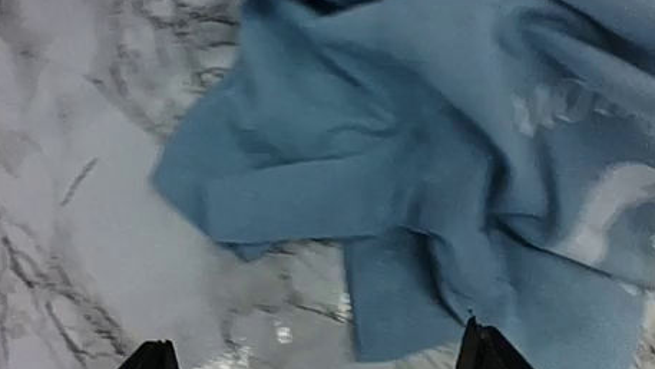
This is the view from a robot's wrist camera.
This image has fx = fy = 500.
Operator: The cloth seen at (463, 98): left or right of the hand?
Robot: right
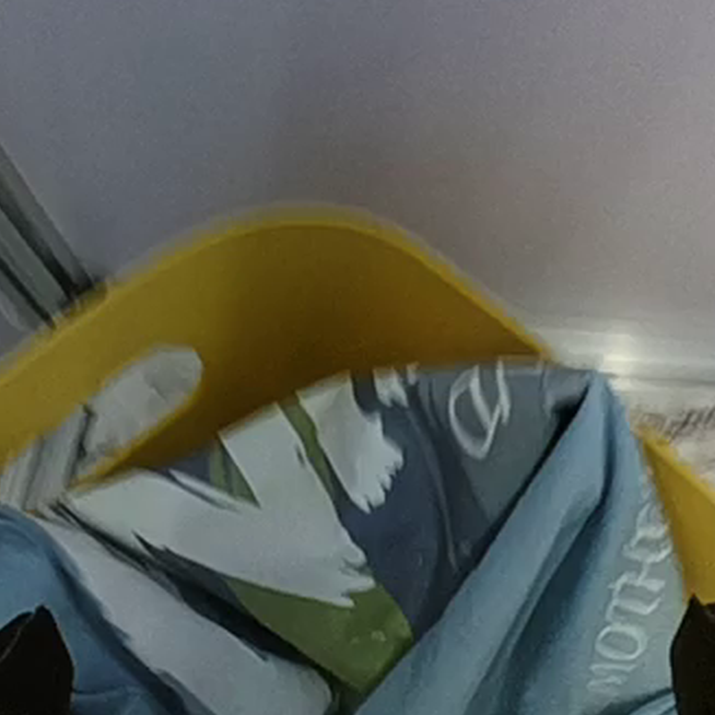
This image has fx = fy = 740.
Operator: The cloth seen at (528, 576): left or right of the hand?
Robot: right
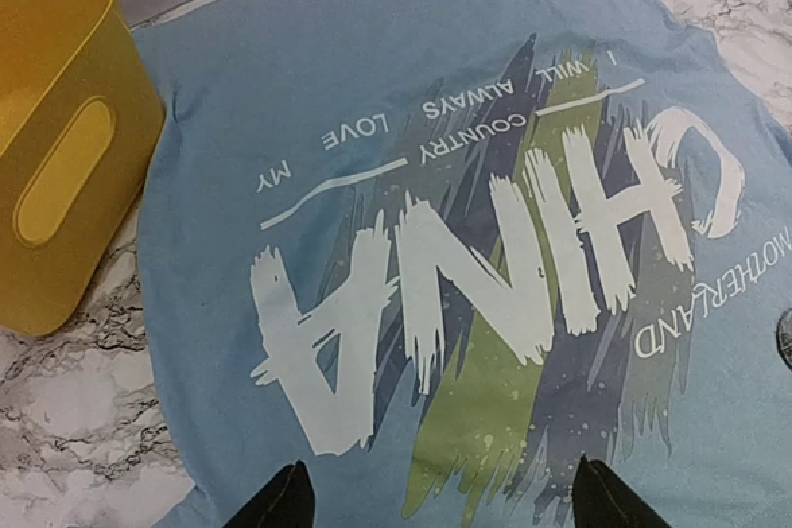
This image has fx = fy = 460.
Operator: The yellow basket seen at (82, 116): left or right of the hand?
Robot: left
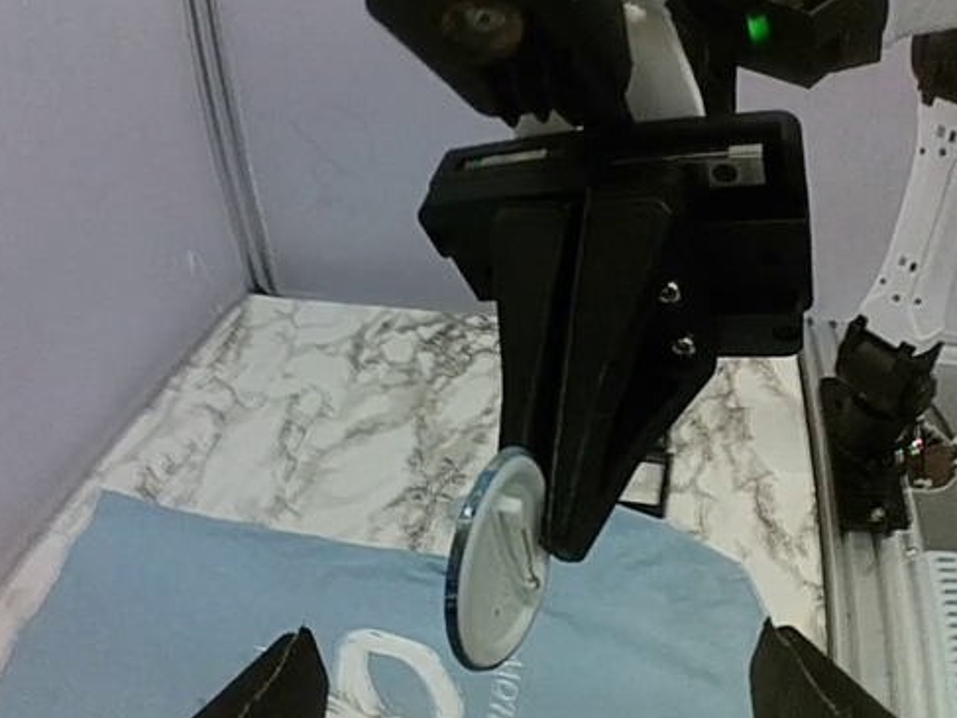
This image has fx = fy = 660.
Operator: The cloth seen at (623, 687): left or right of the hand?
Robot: right
